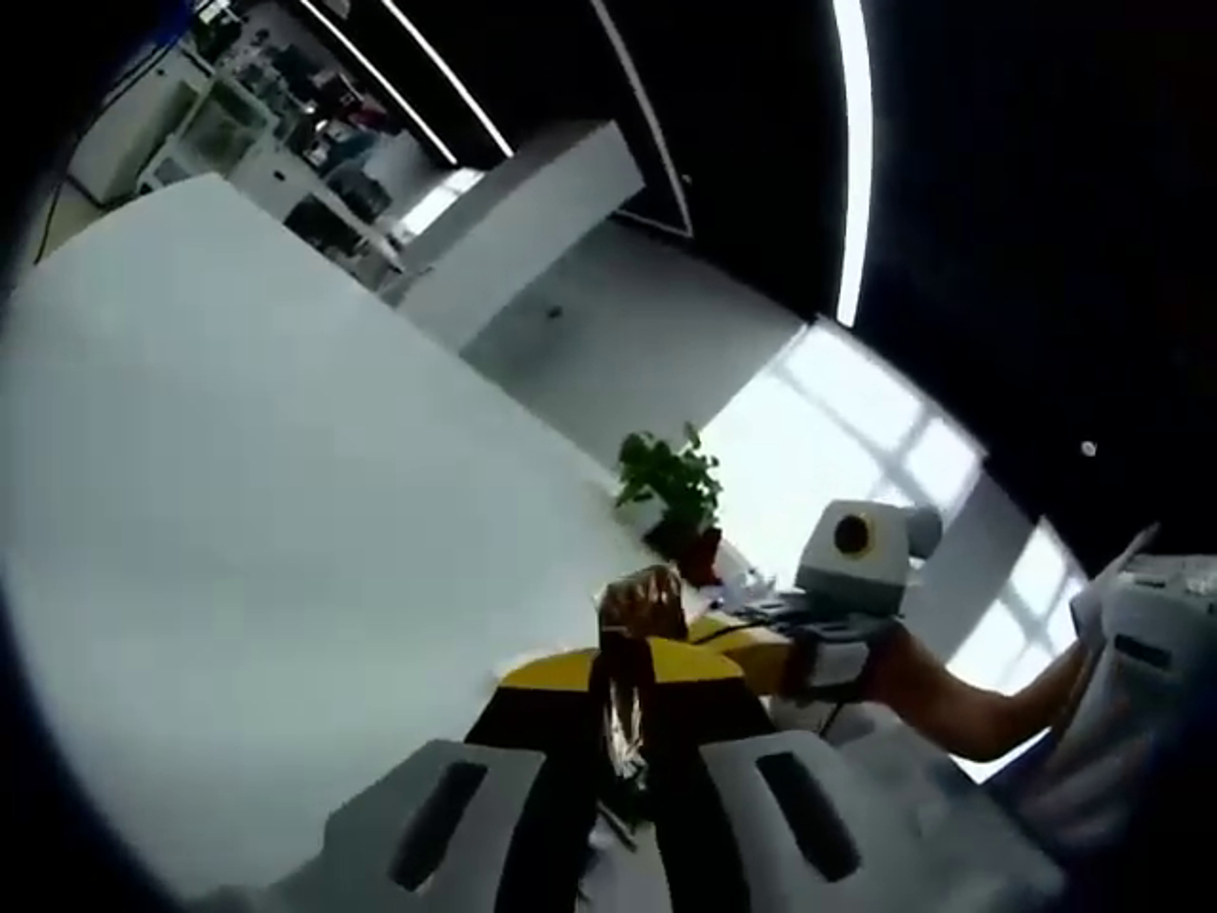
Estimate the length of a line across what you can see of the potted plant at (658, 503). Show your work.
Real span ≈ 29.4 cm
Edges: (616, 502), (717, 505)
Apparent span = √((717 - 616)² + (505 - 502)²) = 101 px
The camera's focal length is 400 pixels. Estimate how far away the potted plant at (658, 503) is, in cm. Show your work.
Distance = focal length · real span / apparent span = 400 · 29.4 / 101 = 116.4 cm
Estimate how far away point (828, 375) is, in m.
2.568
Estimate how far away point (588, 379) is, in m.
3.177
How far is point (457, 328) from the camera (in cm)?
280.1
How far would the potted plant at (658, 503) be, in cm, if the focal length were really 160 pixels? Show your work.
Distance = focal length · real span / apparent span = 160 · 29.4 / 101 = 46.6 cm
